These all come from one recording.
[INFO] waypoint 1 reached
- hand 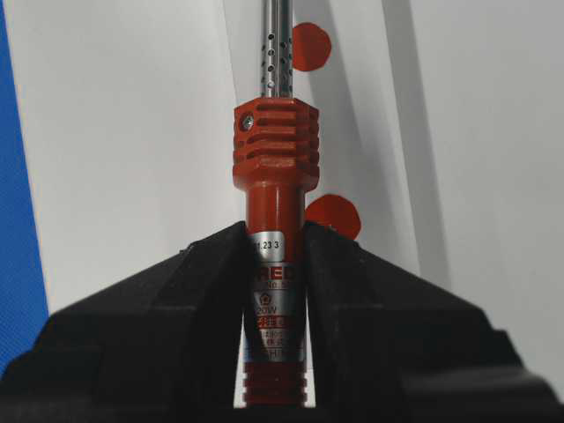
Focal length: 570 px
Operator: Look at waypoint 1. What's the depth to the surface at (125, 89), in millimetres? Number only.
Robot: 222
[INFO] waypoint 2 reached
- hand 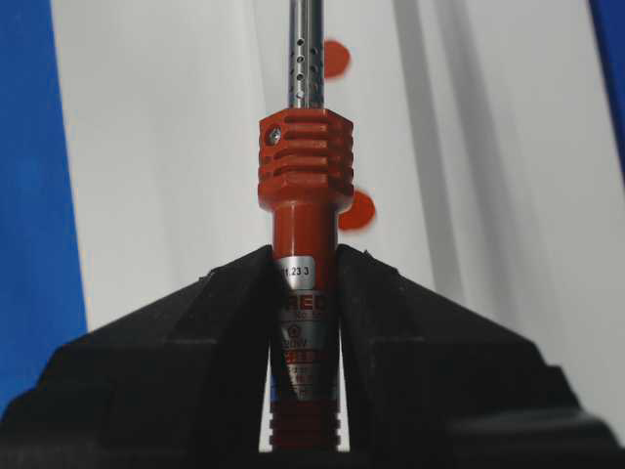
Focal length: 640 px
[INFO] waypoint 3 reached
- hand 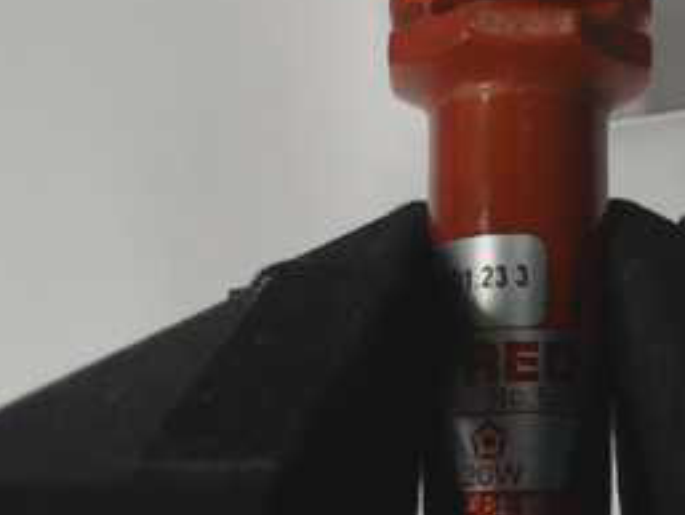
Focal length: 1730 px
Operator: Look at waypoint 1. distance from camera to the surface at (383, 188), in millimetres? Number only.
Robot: 189
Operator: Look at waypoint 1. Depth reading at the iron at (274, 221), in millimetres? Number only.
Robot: 150
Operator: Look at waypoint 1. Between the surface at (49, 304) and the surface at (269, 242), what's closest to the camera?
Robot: surface at (269, 242)
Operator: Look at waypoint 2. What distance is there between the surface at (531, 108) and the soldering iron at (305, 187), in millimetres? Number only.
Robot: 144
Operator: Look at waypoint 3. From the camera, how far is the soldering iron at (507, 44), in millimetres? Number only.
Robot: 150
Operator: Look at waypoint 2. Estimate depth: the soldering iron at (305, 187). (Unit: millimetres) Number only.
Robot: 151
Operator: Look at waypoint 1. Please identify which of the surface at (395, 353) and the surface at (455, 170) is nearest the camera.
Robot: surface at (395, 353)
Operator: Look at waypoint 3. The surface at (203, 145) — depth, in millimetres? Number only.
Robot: 218
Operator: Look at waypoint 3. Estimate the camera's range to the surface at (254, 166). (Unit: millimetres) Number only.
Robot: 217
